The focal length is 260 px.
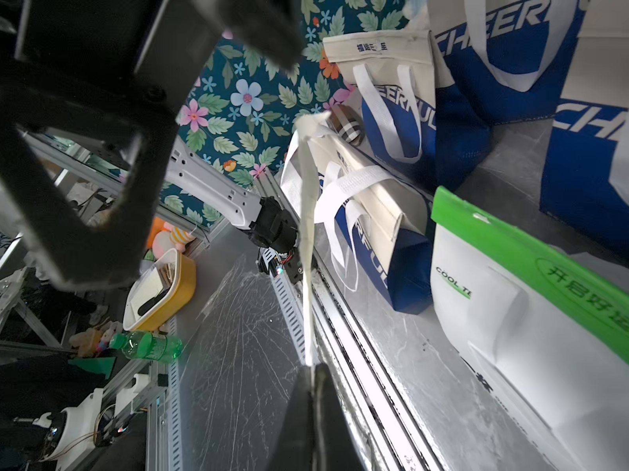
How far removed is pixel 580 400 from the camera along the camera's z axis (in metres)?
0.169

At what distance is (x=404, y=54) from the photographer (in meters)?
0.316

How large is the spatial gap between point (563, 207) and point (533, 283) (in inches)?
10.13

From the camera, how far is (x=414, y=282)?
1.192 ft

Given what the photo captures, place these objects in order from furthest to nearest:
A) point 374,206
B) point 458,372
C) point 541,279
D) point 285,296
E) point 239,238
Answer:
point 239,238 → point 285,296 → point 458,372 → point 374,206 → point 541,279

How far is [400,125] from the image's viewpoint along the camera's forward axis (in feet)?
1.306

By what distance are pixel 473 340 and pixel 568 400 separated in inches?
2.98

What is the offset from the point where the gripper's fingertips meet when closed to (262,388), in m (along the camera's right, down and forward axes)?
(-0.097, 0.226, 0.416)

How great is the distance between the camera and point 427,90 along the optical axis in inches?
12.74

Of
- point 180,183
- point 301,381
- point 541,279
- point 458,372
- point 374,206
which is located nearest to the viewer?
point 301,381

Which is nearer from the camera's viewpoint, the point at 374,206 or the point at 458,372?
the point at 374,206

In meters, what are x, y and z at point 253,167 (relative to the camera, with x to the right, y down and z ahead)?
(-0.195, -0.205, 0.840)

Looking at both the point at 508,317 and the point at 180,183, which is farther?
the point at 180,183

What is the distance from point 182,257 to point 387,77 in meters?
0.746

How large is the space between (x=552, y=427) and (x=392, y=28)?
88.5 centimetres

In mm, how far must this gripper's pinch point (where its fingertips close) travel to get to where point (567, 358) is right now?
170

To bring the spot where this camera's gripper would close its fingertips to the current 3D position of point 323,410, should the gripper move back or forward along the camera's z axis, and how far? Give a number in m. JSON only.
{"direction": "back", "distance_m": 0.024}

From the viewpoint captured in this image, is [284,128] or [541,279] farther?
[284,128]

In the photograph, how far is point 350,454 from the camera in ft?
0.198

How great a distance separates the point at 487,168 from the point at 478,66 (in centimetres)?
15.2

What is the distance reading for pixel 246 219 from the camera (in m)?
0.526

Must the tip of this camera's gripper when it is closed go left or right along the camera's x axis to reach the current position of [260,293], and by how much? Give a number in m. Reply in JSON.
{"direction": "left", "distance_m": 0.125}

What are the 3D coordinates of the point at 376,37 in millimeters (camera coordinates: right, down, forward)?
(77, -233, 329)

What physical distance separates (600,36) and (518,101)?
22.7 cm

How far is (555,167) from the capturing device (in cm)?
30.4

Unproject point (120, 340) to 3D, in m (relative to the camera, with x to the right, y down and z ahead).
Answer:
(-0.449, 0.225, 0.599)

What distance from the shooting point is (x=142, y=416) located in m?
0.679
